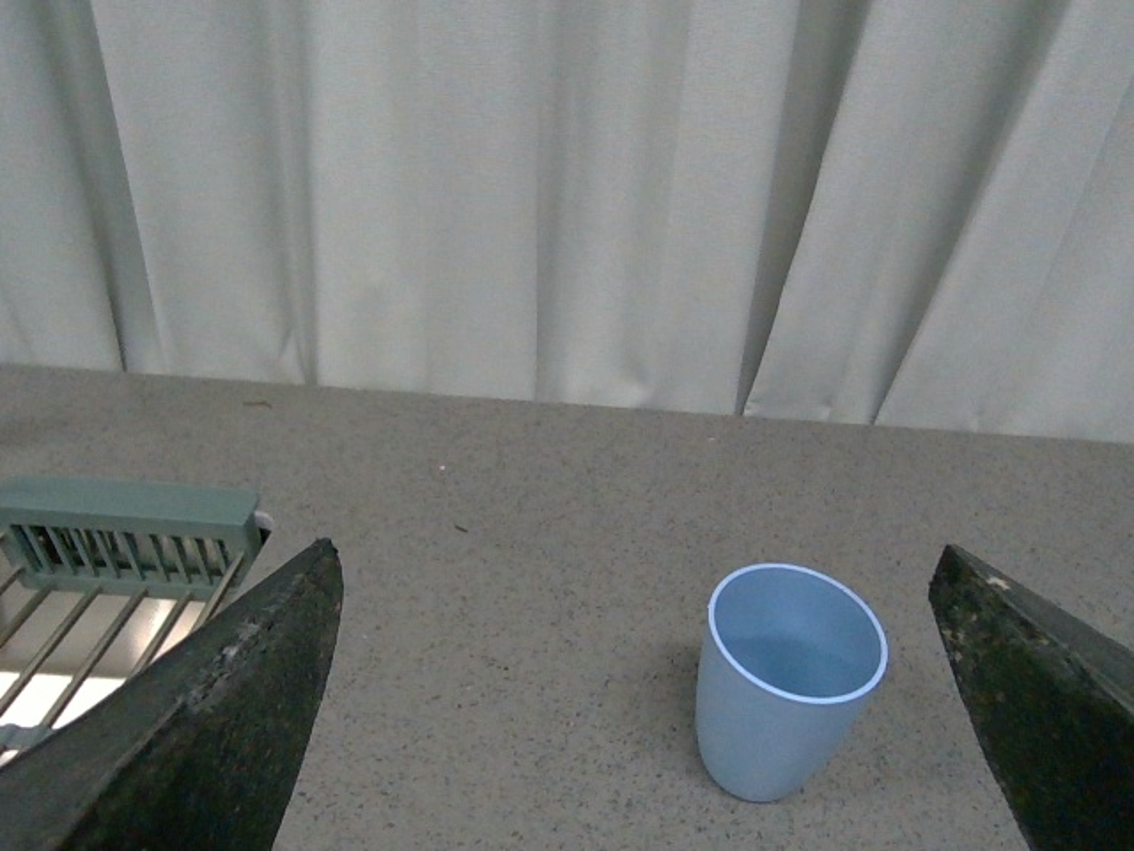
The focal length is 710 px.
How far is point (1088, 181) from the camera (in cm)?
53.8
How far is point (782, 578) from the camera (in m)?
0.346
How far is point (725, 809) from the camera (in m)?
0.352
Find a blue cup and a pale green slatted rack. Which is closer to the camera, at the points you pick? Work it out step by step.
Blue cup: at (792, 651), depth ≈ 36.4 cm
Pale green slatted rack: at (132, 541), depth ≈ 47.9 cm
Comparison: 36.4 < 47.9
Closer: blue cup
